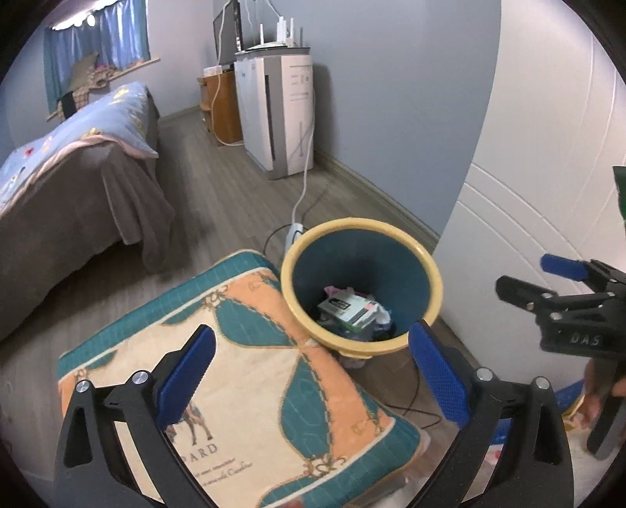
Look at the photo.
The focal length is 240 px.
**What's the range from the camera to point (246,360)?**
I'd say 29.9cm.

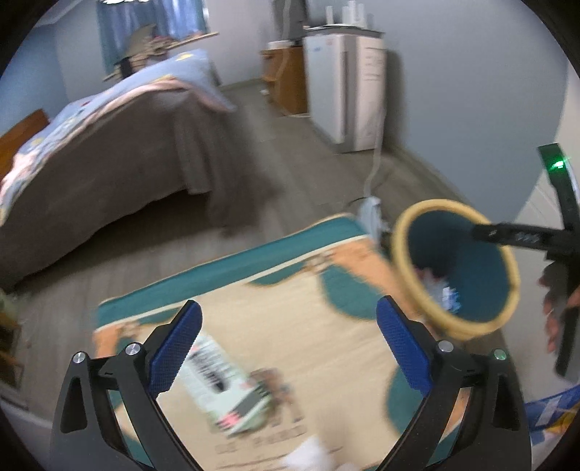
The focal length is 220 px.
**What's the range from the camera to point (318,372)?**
I'd say 23.0cm.

